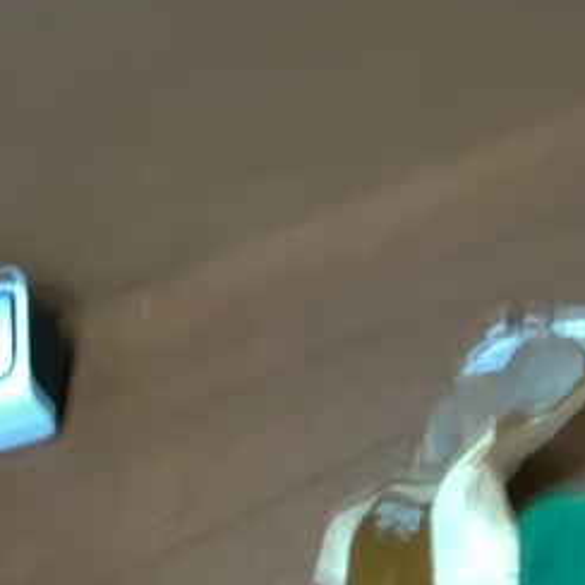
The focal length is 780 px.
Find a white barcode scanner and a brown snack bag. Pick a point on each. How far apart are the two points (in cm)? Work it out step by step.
White barcode scanner: pixel (3, 339), depth: about 66.3 cm
Brown snack bag: pixel (418, 552), depth: about 39.4 cm
Gap in the image plane: about 32.9 cm
Depth gap = 66.3 - 39.4 = 26.9 cm
Distance = sqrt(gap in the image plane^2 + depth gap^2) = sqrt(32.9^2 + 26.9^2) = 42.5 cm
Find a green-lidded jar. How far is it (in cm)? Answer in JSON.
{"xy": [583, 576], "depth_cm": 35.9}
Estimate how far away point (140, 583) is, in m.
0.551
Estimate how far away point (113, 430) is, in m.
0.653
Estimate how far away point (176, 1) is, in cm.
57.0
